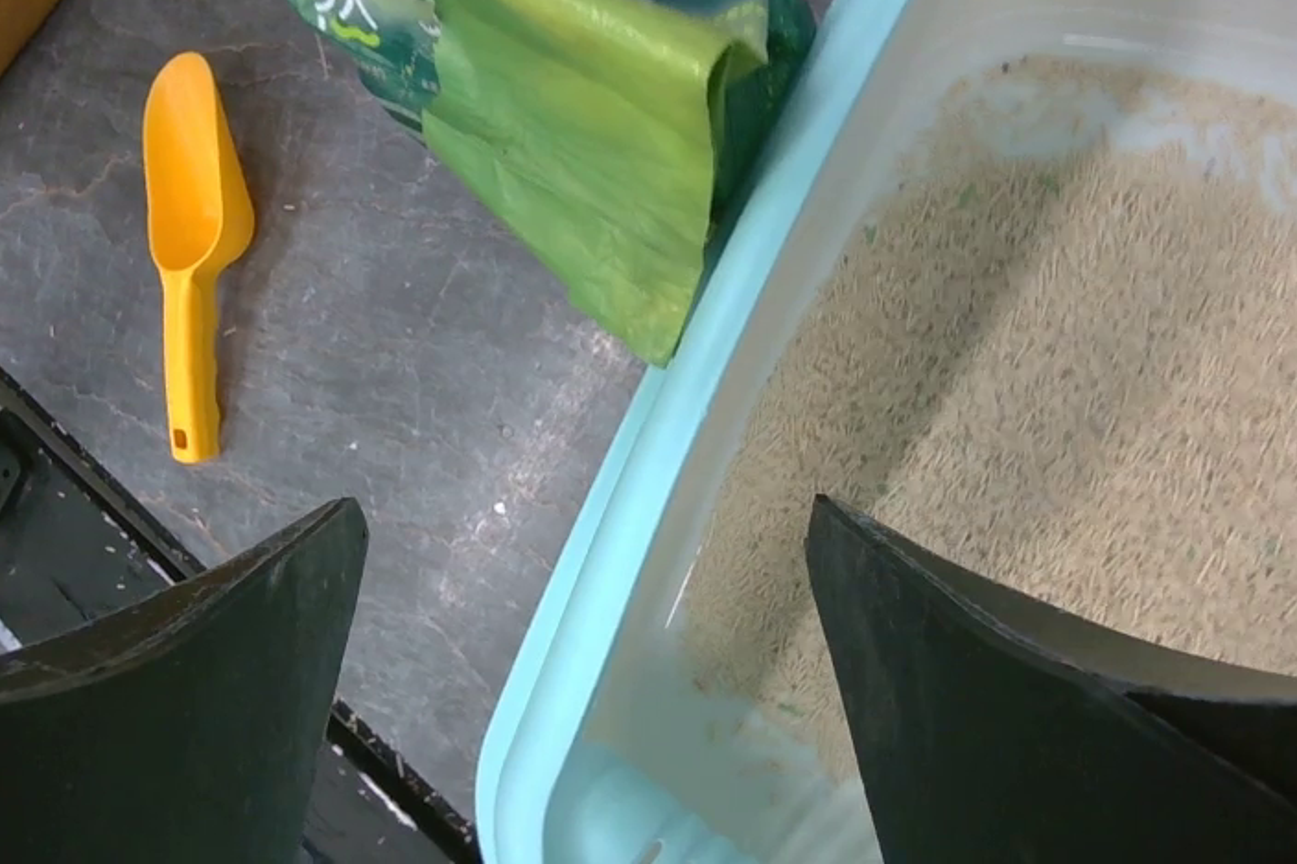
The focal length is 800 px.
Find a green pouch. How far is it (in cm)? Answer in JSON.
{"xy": [588, 91], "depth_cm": 22.9}
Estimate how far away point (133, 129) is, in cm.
51.8
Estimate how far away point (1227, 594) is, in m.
0.306
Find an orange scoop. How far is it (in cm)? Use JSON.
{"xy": [198, 196], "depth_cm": 44.5}
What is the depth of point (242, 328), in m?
0.485
